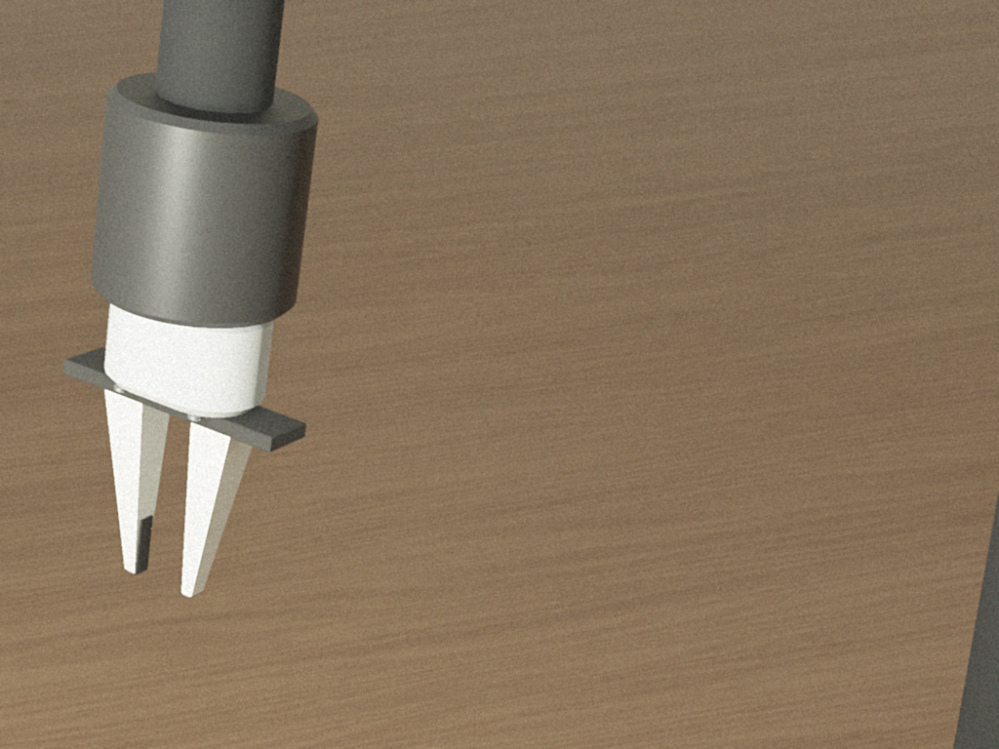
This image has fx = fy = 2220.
Does the camera see the spot at pixel [154, 300] at a greater distance than the spot at pixel [478, 30]? Return a boolean.
False
Find the distance between the spot at pixel [348, 587] and the spot at pixel [18, 454]. [m]
About 0.29 meters
The spot at pixel [699, 336] vs the spot at pixel [294, 240]: how much deeper into the scene is the first, in m?
About 0.86 meters
how far away is the spot at pixel [18, 454] from the camera in this shot
[m]
About 1.49 meters
Depth to the spot at pixel [111, 118], please. [m]
About 0.76 meters
How far off is the spot at pixel [348, 587] from whoever took this picture, in m?
About 1.34 meters
Estimate the true distance between the spot at pixel [154, 300] and the spot at pixel [699, 336]. [m]
About 0.92 meters
